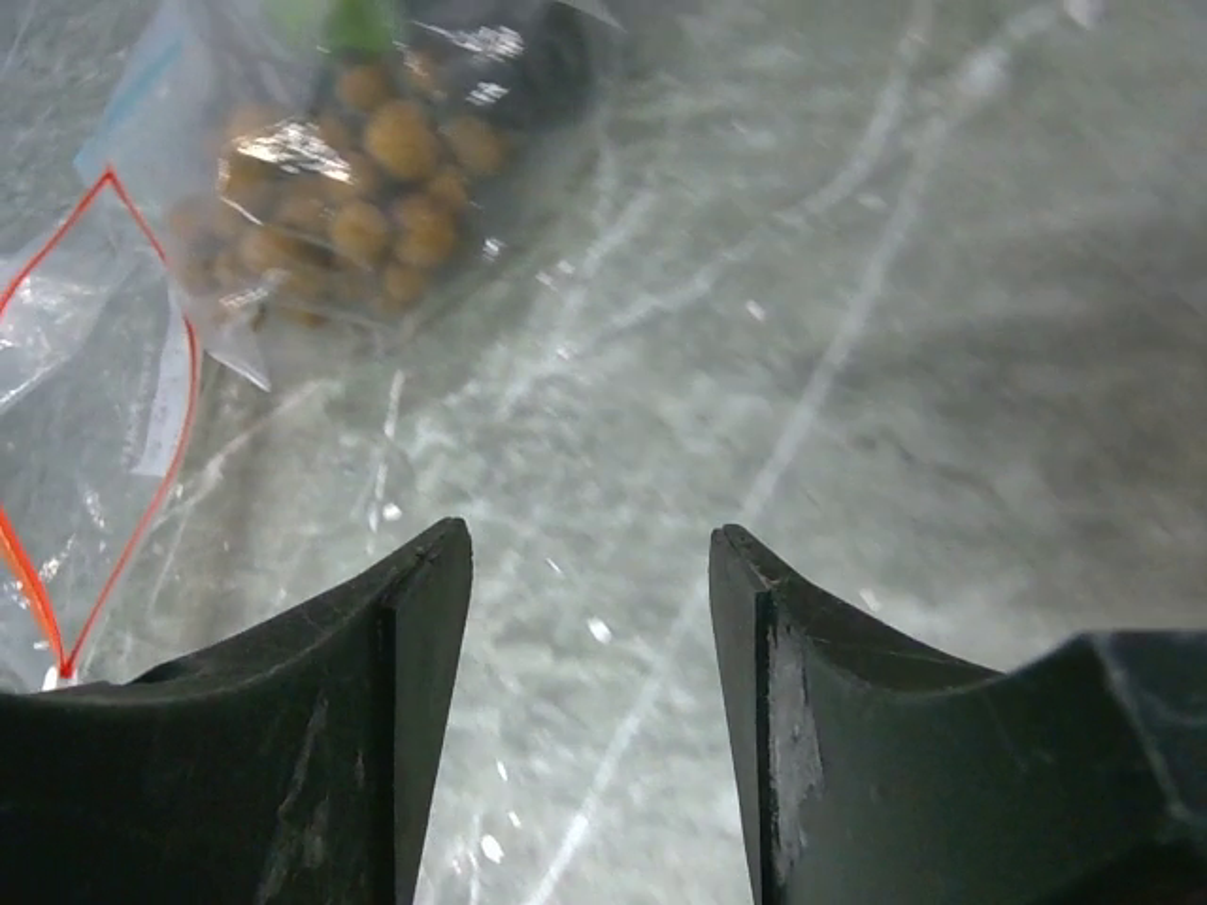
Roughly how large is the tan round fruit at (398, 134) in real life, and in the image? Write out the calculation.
True size ≈ 2.9 cm
Endpoints: (377, 113), (434, 170)
Size in pixels = √((434 − 377)² + (170 − 113)²) = 81 px
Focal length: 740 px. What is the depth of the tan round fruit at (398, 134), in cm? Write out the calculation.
Depth = focal length × true size ÷ size in pixels = 740 × 2.9 ÷ 81 = 26.5 cm
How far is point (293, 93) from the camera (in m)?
0.291
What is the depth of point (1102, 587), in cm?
21.3
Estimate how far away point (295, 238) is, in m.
0.278
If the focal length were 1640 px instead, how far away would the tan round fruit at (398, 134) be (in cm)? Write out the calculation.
Depth = focal length × true size ÷ size in pixels = 1640 × 2.9 ÷ 81 = 58.7 cm
